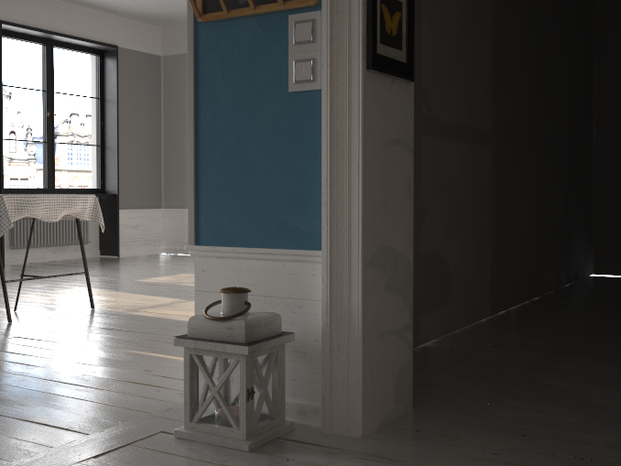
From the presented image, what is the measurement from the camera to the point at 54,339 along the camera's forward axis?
169 inches

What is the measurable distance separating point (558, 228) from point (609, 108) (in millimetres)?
1839

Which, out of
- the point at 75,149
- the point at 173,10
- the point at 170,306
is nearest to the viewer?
the point at 170,306

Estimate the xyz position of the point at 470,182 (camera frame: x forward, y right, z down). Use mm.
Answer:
(4863, 937, -298)

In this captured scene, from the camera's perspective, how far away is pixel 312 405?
2729 mm

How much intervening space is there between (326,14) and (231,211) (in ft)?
2.50

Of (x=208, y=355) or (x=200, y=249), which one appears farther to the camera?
(x=200, y=249)

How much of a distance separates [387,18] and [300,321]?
1.05 meters

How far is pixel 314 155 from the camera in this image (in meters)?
2.70

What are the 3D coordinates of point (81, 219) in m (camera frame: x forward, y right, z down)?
(5.40, -1.56, -0.09)

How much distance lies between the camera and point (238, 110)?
9.32 feet

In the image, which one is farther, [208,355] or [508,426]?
[508,426]

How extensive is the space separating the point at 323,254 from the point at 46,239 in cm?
723

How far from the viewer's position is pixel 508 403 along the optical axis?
3.10 meters

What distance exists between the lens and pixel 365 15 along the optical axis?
8.47 ft

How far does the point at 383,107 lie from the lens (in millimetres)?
2712

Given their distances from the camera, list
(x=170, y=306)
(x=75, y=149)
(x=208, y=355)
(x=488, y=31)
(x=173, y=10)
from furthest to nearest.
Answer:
(x=75, y=149), (x=173, y=10), (x=170, y=306), (x=488, y=31), (x=208, y=355)

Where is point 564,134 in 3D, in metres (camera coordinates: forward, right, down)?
(6.92, 2.11, -0.83)

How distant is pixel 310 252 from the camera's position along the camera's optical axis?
2.69 metres

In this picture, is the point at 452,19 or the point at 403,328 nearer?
the point at 403,328

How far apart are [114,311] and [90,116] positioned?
4874 cm

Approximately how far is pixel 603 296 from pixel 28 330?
425cm

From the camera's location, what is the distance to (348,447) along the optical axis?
2526mm
